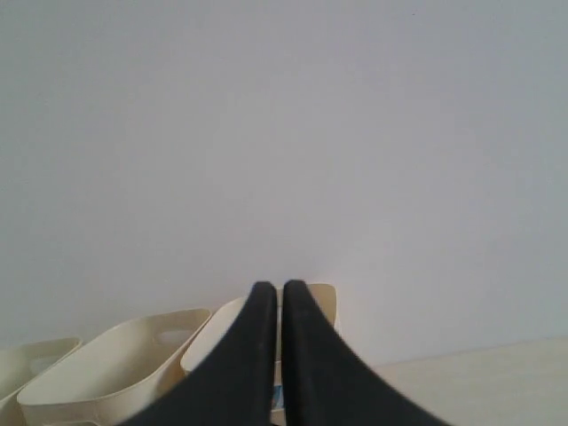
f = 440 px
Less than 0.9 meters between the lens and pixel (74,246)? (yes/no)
yes

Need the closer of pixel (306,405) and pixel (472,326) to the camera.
pixel (306,405)

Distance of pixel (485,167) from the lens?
approximately 0.624 meters

